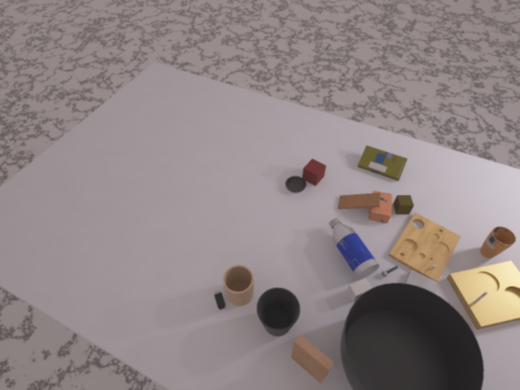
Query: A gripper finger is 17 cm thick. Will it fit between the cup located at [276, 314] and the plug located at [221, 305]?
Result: nope
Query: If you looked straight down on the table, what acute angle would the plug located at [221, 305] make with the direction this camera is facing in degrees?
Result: 19°
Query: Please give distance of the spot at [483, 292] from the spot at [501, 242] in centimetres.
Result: 15 cm
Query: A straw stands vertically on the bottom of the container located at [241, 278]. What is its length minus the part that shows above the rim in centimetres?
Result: 8 cm
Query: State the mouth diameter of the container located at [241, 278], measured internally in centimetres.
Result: 6 cm
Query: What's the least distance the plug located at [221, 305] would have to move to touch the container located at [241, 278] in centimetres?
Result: 1 cm
